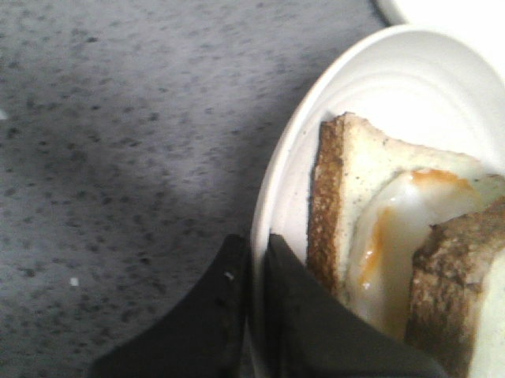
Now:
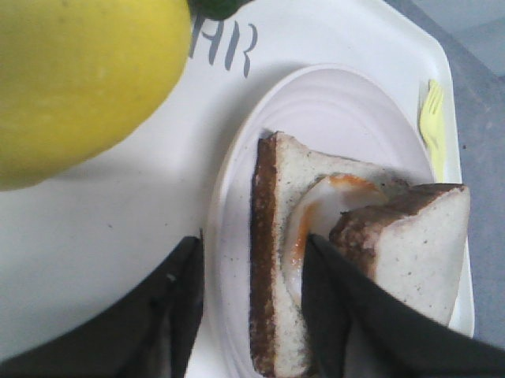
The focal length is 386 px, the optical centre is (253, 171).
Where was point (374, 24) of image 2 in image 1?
out of view
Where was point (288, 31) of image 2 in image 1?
out of view
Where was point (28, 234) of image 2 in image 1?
out of view
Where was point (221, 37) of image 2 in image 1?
out of view
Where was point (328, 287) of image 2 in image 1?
on the gripper
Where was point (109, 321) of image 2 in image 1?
on the gripper
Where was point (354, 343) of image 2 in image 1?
on the gripper
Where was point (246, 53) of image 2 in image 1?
out of view
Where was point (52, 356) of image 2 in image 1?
on the gripper
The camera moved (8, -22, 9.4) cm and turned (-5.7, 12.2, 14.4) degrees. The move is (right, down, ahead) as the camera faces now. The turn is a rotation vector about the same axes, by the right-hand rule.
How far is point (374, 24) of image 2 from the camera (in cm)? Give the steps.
Same point in image 1: out of view, so can't triangulate
Estimated depth ≈ 29.0 cm
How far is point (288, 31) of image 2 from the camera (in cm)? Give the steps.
Same point in image 1: out of view, so can't triangulate
Estimated depth ≈ 22.7 cm
